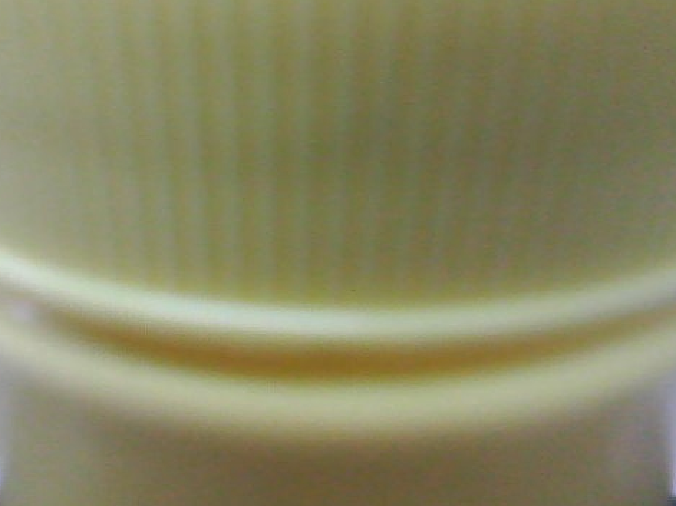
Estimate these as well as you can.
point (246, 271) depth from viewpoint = 0.163m
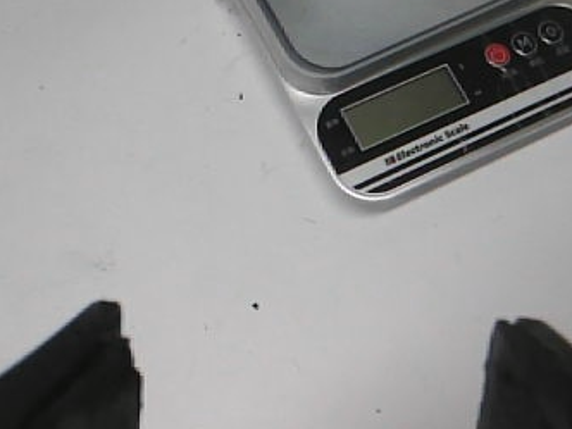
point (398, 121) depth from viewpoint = 0.358m
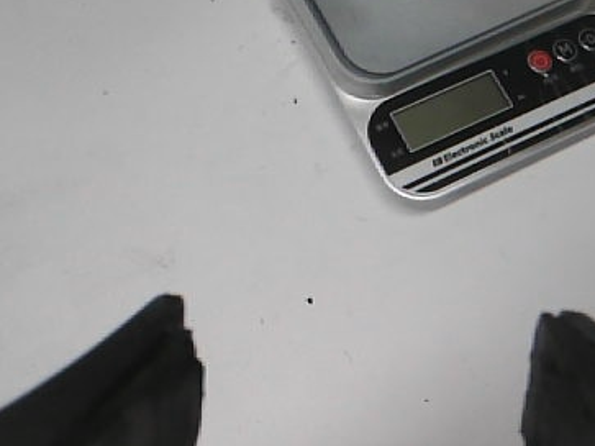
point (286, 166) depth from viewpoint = 0.371m
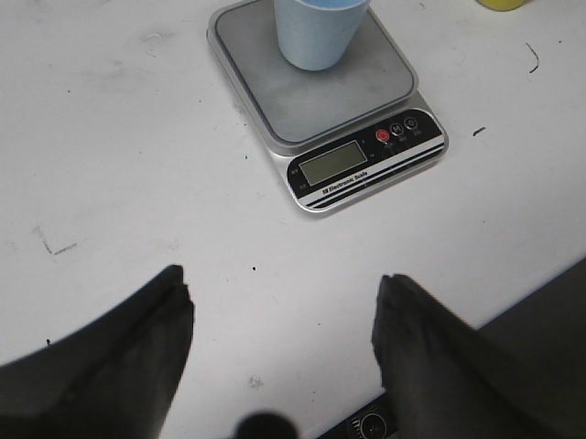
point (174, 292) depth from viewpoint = 0.105m
